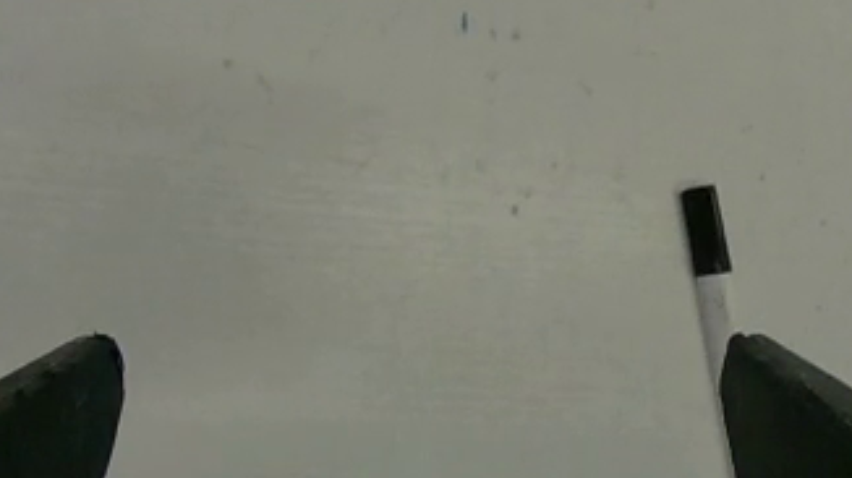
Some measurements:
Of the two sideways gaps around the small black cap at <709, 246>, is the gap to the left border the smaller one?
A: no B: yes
A
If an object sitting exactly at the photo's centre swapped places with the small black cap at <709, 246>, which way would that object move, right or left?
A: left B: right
B
